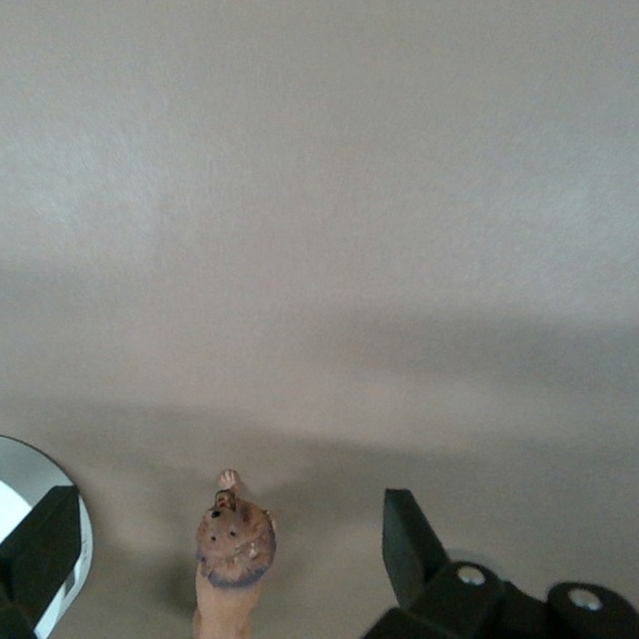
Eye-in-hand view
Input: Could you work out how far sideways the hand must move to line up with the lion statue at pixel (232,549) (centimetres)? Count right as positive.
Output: -0.2
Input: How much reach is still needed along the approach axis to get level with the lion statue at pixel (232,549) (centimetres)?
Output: 3.1
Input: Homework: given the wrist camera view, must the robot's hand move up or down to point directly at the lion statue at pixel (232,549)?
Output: down
